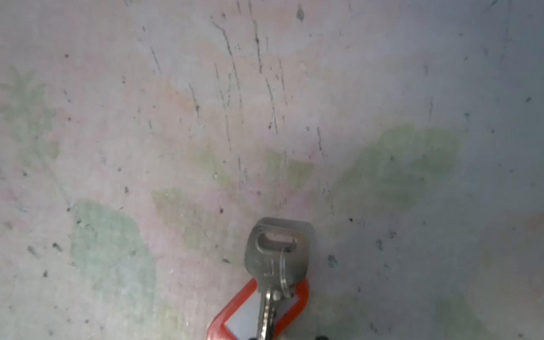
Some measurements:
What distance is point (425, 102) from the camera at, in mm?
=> Roughly 102 millimetres.
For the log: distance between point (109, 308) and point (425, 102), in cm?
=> Roughly 14.8 centimetres.
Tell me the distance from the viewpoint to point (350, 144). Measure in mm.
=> Roughly 103 millimetres.
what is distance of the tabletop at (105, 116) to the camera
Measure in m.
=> Roughly 0.109 metres.
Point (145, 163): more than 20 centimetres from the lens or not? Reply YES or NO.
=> NO.
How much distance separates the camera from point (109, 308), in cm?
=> Roughly 10.8 centimetres.
